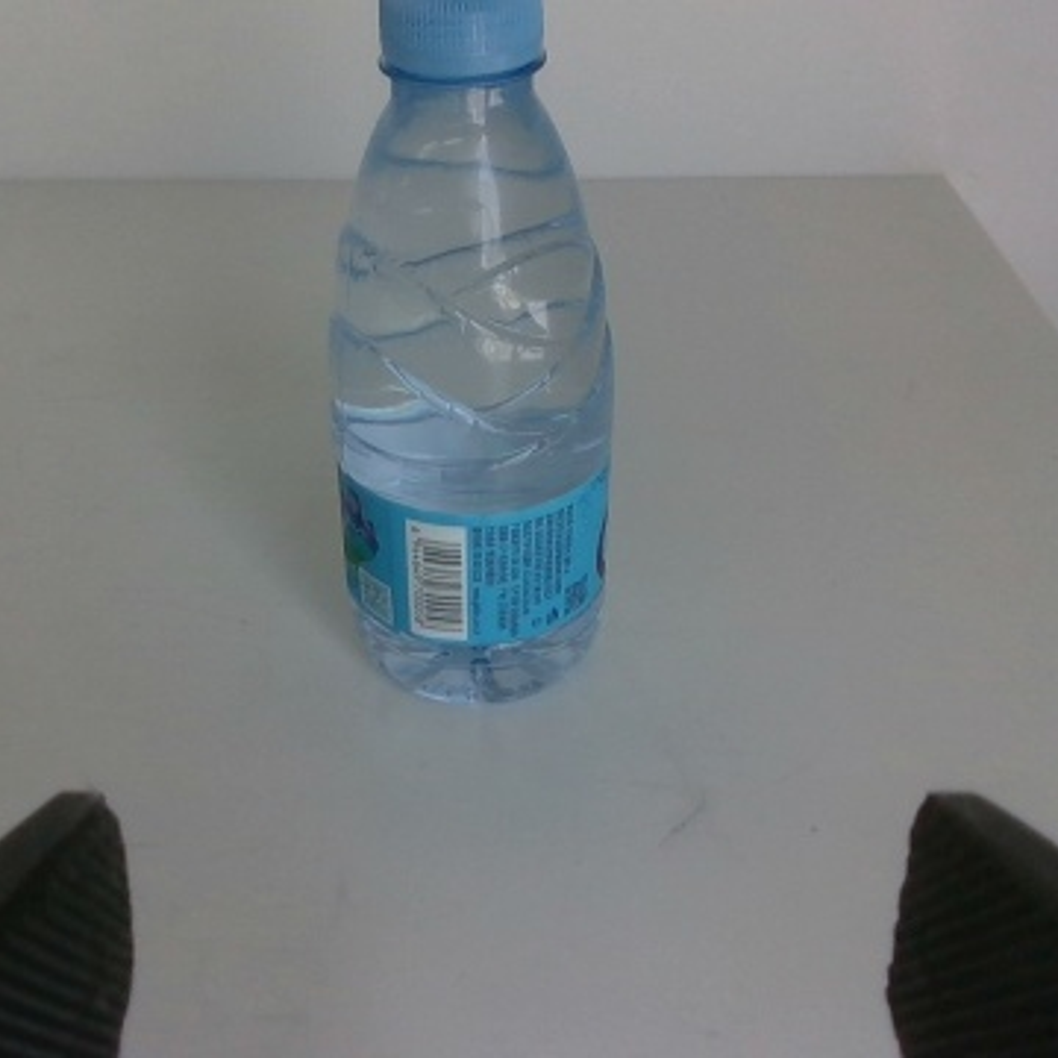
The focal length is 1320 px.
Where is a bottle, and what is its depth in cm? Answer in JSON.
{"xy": [468, 327], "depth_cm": 26.8}
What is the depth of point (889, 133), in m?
0.604
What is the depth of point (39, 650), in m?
0.350
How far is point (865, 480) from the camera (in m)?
0.411
